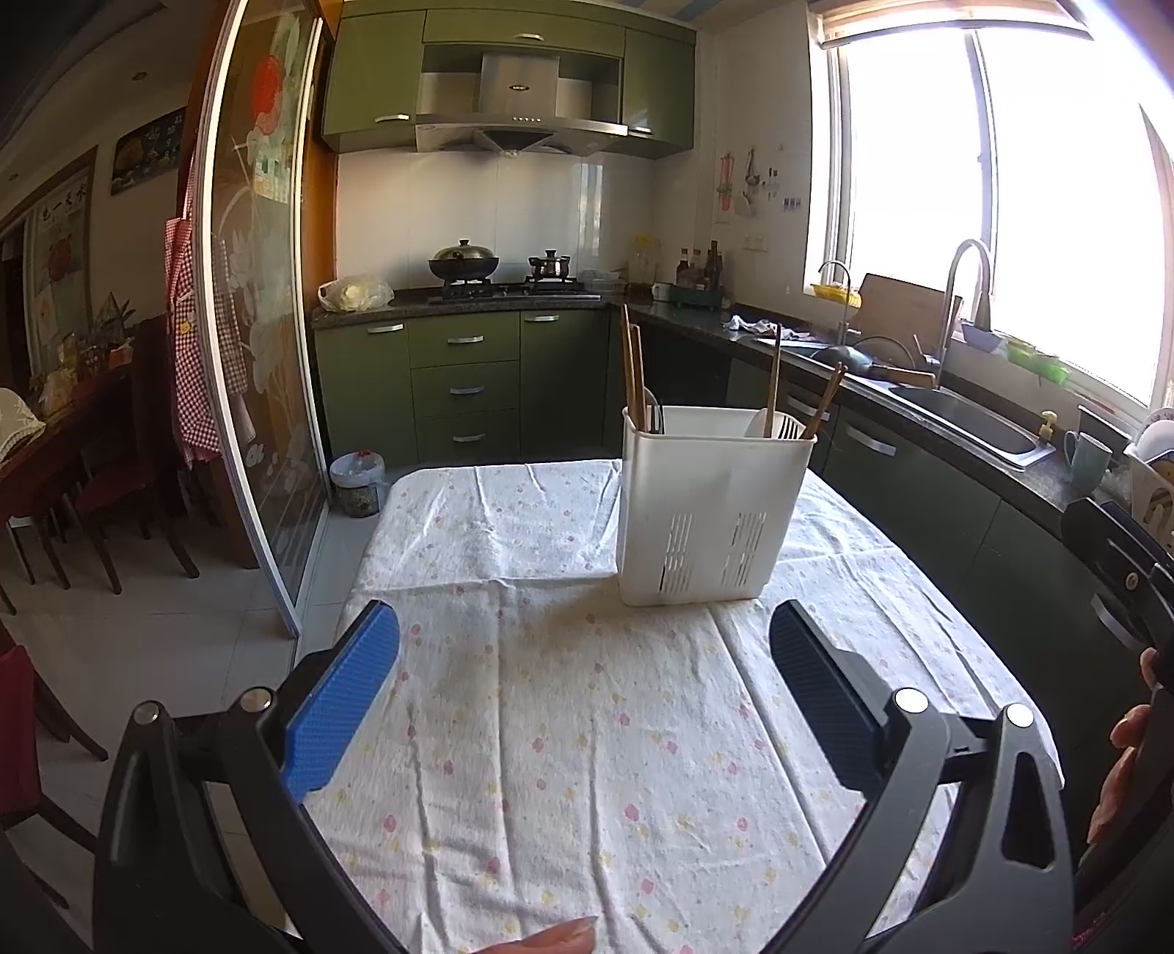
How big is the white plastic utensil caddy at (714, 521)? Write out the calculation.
Physical size ≈ 16.5 cm
Endpoints: (710, 600), (720, 408)
Size in the image = √((720 - 710)² + (600 - 408)²) = 192 px
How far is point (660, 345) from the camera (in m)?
1.547
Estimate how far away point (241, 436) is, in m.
0.934
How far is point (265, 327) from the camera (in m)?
1.105
